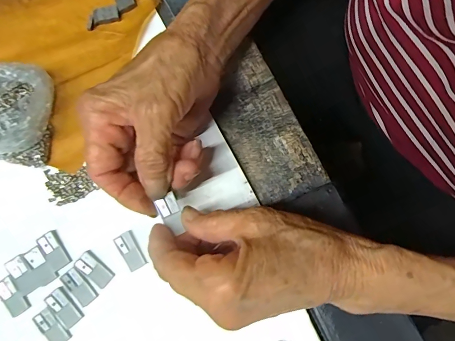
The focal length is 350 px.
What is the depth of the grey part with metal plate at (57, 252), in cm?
25.8
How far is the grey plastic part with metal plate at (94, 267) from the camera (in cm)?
25.3
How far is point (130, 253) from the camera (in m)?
0.25
